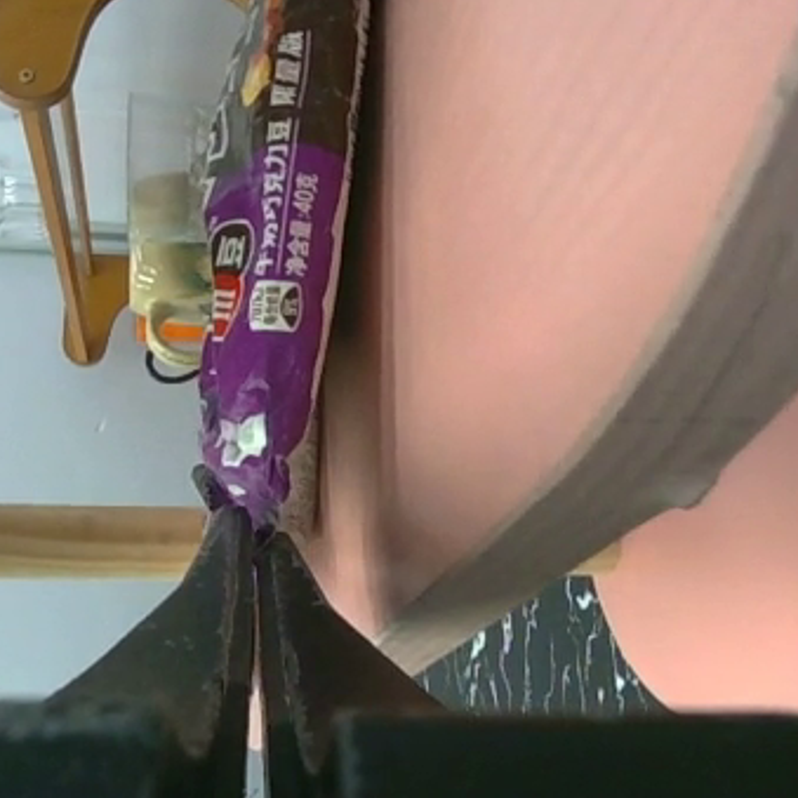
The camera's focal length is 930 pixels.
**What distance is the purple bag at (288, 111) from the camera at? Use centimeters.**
Approximately 14.5 centimetres

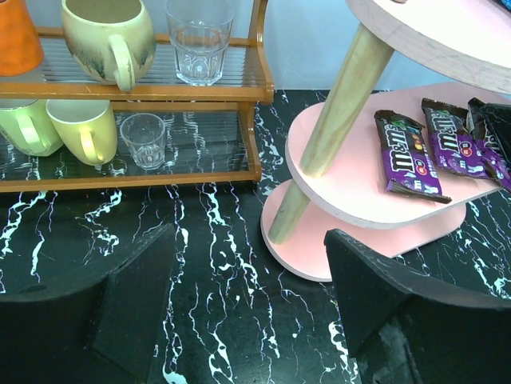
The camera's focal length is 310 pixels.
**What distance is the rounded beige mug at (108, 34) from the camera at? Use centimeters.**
Approximately 33.0 centimetres

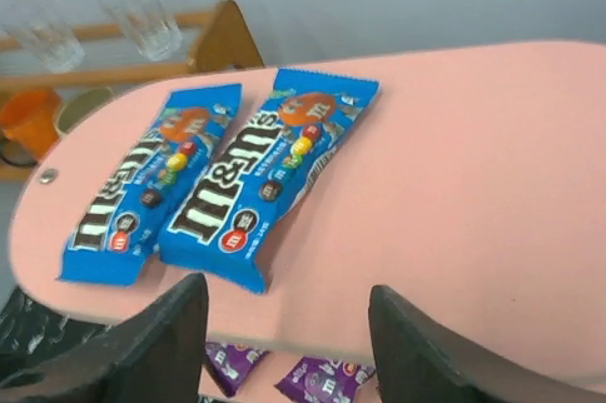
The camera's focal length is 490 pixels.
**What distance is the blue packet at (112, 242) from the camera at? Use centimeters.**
Approximately 24.5 centimetres

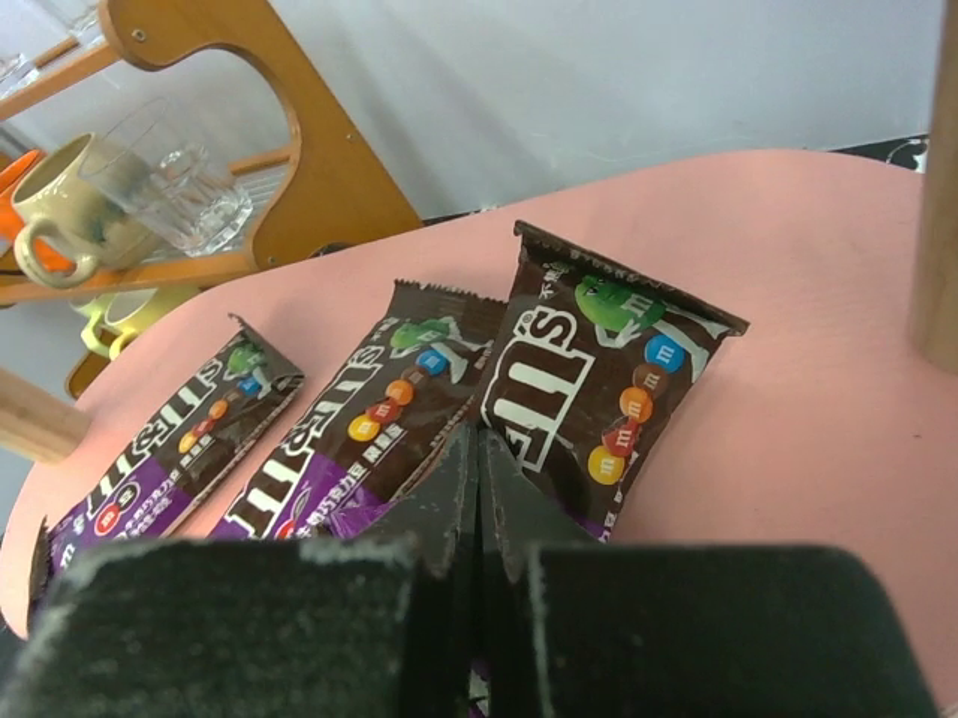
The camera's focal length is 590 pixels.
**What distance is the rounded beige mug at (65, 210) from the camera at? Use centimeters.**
Approximately 43.4 centimetres

